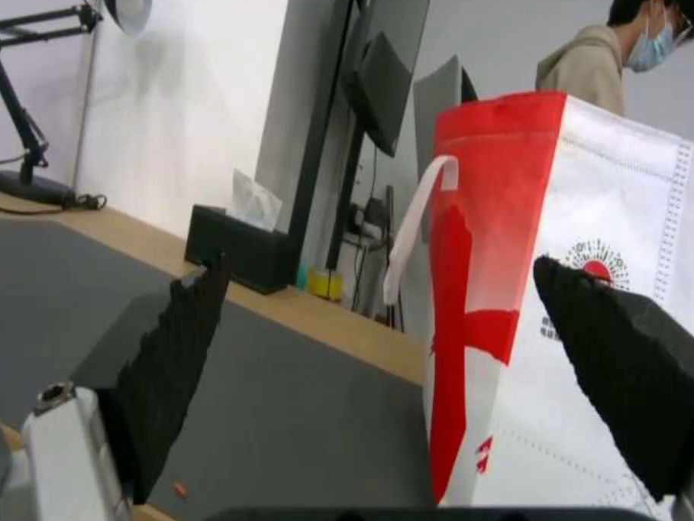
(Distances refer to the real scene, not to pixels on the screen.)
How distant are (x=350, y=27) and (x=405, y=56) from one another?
393mm

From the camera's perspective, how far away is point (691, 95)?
7.743 feet

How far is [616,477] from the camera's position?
0.238 metres

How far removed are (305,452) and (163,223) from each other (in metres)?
0.815

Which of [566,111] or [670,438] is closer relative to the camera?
[670,438]

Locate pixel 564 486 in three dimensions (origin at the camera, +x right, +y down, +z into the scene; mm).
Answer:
(149, 116, 244)

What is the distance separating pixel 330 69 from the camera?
101.4 centimetres

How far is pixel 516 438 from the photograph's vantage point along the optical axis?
0.822 feet

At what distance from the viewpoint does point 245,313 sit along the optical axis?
64.1 centimetres

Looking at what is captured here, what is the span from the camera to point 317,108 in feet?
3.379

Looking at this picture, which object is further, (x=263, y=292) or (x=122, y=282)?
(x=263, y=292)

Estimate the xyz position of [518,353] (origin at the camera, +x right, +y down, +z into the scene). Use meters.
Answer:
(0.119, 0.048, 0.250)

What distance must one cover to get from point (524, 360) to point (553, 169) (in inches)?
4.01

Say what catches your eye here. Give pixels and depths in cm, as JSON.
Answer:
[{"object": "takeout bag", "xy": [597, 220], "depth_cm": 24.5}]

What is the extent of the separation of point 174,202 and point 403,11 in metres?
0.839

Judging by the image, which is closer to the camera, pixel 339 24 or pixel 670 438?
pixel 670 438

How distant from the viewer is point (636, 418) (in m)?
0.085

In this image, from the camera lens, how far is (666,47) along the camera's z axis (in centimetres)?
113.4
